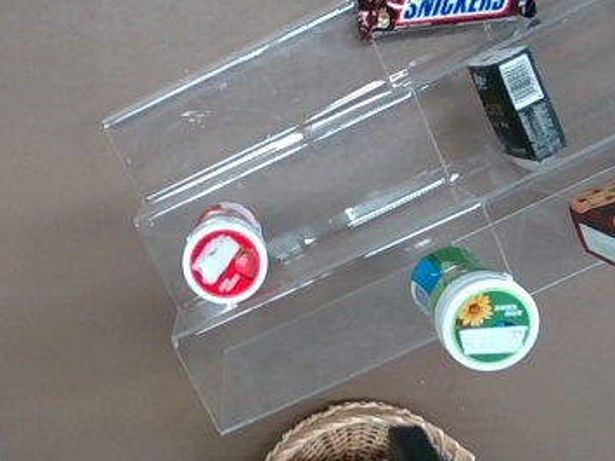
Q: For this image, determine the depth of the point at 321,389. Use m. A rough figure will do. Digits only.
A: 0.51
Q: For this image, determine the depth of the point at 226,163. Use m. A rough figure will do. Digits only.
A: 0.57
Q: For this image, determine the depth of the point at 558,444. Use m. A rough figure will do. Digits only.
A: 0.65
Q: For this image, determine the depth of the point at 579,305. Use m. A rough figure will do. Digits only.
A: 0.62
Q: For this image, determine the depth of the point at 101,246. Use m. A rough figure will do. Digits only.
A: 0.58
